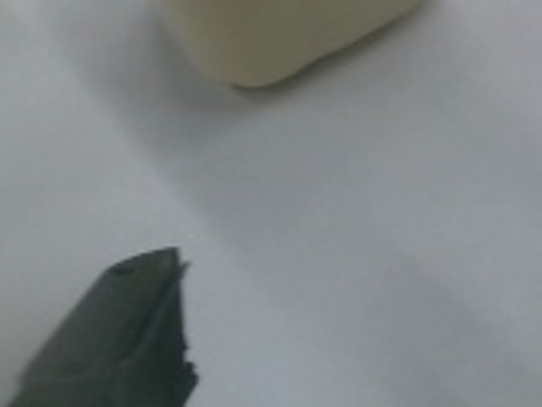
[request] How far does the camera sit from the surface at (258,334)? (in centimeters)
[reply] 16.9 centimeters
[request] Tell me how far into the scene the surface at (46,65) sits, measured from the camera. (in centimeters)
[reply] 24.5 centimeters
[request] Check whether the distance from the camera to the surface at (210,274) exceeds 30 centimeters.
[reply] Nope
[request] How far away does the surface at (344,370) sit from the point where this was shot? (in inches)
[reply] 6.2 inches
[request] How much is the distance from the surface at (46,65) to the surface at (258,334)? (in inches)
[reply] 5.2 inches
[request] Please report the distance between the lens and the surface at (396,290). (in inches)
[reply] 6.6 inches
